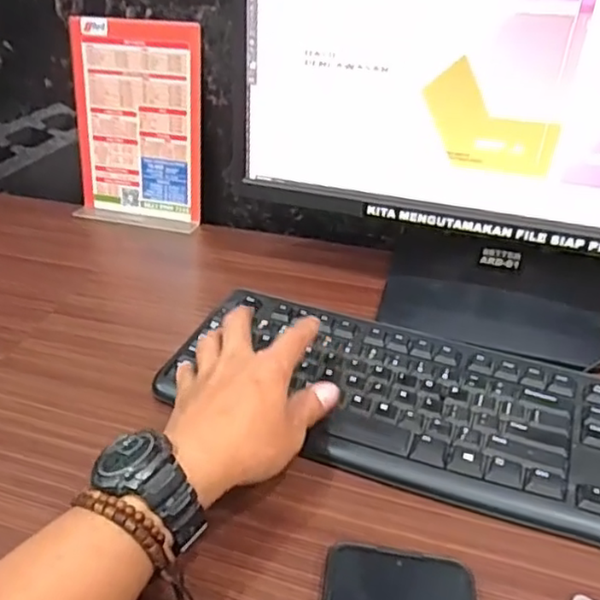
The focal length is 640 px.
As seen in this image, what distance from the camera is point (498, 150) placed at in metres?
0.529

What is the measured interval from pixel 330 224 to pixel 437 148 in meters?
0.207

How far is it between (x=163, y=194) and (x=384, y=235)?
10.10 inches

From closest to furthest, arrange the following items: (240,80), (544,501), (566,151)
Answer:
(544,501)
(566,151)
(240,80)

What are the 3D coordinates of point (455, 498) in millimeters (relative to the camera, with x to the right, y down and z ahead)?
(97, 125, 409)

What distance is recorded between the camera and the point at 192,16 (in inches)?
25.48

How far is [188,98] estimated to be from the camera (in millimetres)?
678

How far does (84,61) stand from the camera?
68.6 cm

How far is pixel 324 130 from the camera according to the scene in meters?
0.567

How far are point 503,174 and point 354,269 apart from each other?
0.172m

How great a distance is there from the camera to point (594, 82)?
487mm

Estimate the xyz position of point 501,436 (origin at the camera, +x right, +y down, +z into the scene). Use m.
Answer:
(0.134, 0.092, 0.442)

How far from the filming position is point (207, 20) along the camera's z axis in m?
0.646

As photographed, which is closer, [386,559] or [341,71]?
[386,559]

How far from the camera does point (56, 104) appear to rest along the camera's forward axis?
73.3cm

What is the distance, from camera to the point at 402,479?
16.37 inches

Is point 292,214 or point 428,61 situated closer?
point 428,61

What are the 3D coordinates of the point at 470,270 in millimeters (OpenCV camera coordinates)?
(160, -27, 626)

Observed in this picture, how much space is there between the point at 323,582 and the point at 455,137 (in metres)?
0.358

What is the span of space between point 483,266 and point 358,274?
0.116 metres

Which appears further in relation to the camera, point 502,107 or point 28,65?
point 28,65

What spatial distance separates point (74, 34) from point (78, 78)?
45mm

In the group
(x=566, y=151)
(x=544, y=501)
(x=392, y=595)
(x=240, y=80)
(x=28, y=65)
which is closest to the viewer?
(x=392, y=595)
